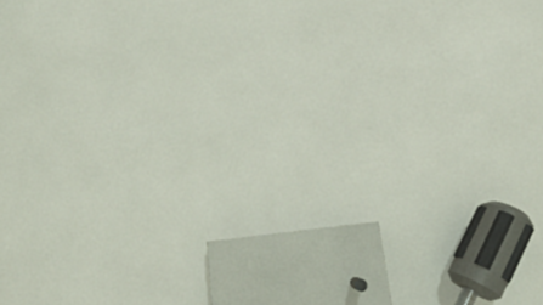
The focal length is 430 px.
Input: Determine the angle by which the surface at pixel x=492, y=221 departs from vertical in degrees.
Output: 37
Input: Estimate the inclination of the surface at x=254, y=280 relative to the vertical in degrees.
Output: 90
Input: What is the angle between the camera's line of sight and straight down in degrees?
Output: 13
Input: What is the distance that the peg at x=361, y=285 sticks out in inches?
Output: 0.6
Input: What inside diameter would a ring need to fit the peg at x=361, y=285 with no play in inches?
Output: 0.2
